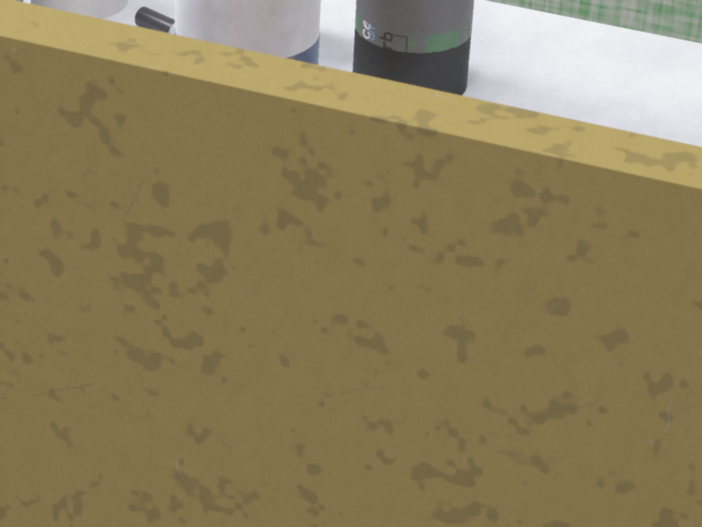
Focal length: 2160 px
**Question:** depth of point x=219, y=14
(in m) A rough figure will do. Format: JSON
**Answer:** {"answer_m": 1.09}

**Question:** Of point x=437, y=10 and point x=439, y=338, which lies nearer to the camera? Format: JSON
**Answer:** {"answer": "point x=439, y=338"}

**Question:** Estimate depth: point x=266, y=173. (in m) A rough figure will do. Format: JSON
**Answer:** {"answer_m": 0.54}

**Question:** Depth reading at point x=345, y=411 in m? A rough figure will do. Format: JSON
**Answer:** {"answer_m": 0.57}

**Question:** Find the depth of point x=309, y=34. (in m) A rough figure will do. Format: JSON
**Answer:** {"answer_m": 1.12}

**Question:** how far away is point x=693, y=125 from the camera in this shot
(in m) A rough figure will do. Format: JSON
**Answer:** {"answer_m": 1.39}

